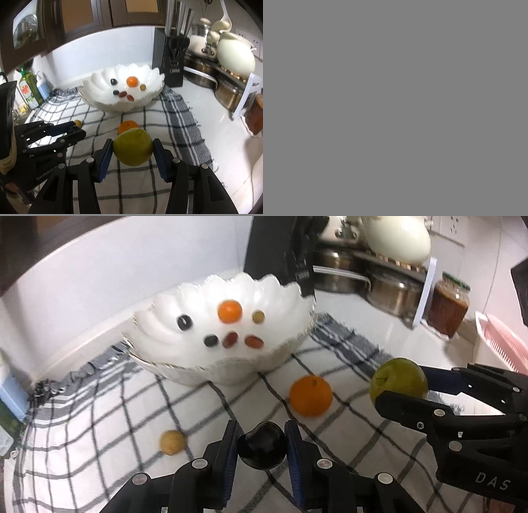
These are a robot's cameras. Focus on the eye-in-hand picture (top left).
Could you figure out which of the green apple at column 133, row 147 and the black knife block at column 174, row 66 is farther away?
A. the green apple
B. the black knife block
B.
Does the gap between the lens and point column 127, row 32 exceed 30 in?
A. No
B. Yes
A.
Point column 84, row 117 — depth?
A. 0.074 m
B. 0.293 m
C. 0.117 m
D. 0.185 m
B.
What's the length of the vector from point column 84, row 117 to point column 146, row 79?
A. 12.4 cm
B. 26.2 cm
B.
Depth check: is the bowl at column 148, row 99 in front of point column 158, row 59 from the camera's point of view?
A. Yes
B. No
A.
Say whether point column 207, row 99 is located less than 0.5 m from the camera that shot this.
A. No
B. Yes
B.
